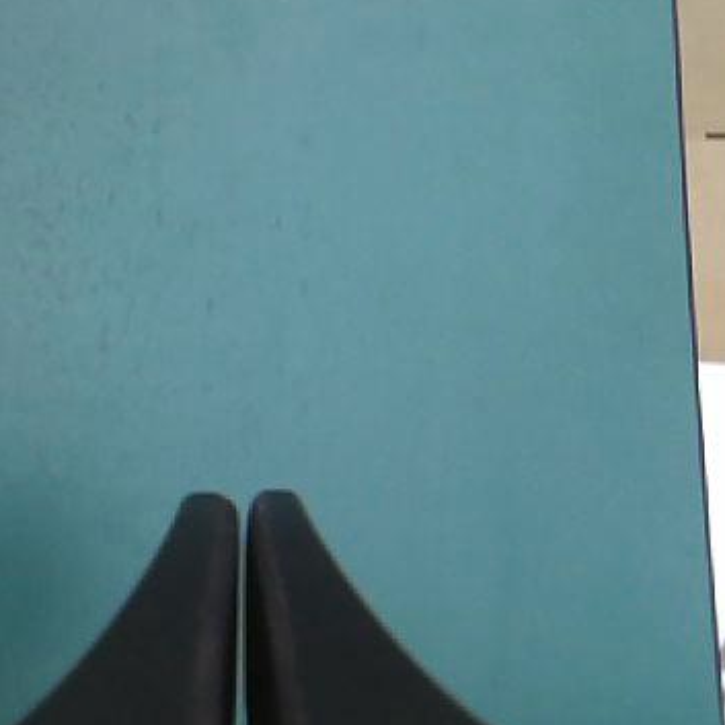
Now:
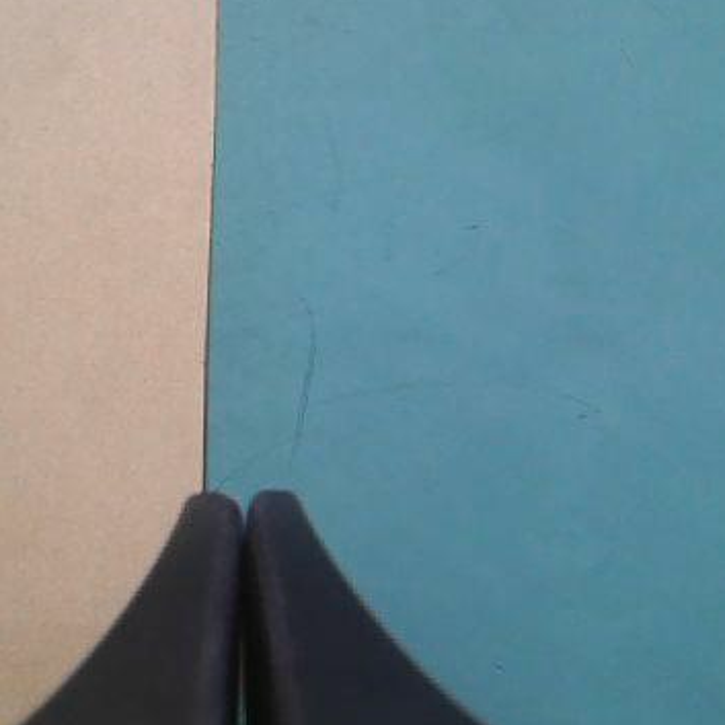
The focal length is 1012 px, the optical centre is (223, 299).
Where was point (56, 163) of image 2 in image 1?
out of view
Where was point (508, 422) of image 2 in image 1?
out of view
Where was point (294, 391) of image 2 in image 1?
out of view
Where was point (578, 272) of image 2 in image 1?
out of view
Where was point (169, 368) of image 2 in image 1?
out of view
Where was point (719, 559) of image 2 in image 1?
out of view
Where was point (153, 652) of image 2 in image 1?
on the gripper
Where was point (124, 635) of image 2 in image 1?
on the gripper
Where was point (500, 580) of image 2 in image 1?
out of view
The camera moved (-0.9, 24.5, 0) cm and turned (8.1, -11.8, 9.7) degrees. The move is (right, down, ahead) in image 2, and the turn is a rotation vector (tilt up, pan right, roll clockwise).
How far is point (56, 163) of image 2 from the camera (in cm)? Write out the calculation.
In image 1: out of view, so can't triangulate
Depth by eye: about 31.8 cm
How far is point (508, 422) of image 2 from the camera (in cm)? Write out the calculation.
In image 1: out of view, so can't triangulate
Depth by eye: about 28.7 cm
